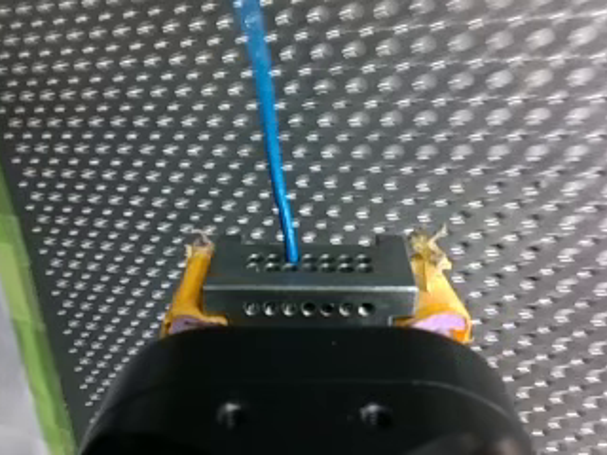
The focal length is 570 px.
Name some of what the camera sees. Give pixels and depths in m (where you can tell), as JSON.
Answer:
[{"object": "counter", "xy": [524, 143], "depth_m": 0.340}, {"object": "cable", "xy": [266, 114]}, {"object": "connector", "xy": [304, 292], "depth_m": 0.108}]

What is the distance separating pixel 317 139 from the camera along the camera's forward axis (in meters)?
0.37

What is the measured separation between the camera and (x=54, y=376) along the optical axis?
0.58m

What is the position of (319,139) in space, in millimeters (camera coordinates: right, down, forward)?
(10, -57, 371)

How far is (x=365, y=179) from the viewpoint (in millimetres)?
384

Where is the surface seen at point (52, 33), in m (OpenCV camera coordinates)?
(-0.178, -0.137, 0.412)

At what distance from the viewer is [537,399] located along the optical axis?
1.306 feet

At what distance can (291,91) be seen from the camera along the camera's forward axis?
0.36 meters

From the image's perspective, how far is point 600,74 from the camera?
0.31m

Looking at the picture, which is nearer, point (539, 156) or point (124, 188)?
point (539, 156)

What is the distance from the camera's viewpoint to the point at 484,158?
1.154 feet

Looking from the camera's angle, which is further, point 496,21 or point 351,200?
point 351,200

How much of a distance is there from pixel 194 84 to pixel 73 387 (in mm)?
344

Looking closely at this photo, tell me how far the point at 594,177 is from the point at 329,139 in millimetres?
160

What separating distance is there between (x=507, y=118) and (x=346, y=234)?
0.430 ft

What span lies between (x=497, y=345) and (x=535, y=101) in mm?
169

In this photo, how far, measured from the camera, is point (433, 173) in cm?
36.8
